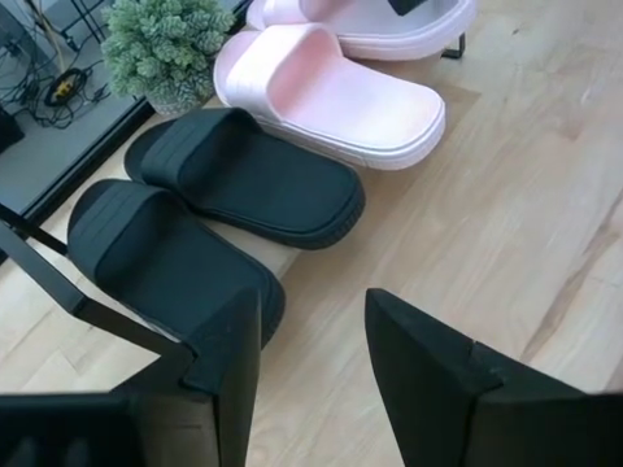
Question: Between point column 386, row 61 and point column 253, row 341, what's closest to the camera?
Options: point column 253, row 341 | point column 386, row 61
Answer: point column 253, row 341

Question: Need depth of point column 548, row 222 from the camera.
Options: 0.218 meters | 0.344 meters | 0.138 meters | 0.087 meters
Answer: 0.344 meters

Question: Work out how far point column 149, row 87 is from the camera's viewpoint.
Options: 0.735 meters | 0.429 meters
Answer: 0.429 meters

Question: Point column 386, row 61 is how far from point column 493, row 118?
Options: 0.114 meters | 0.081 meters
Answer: 0.114 meters

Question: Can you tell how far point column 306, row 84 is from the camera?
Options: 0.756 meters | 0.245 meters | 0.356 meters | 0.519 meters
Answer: 0.356 meters

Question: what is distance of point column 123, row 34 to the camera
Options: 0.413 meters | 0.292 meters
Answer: 0.413 meters

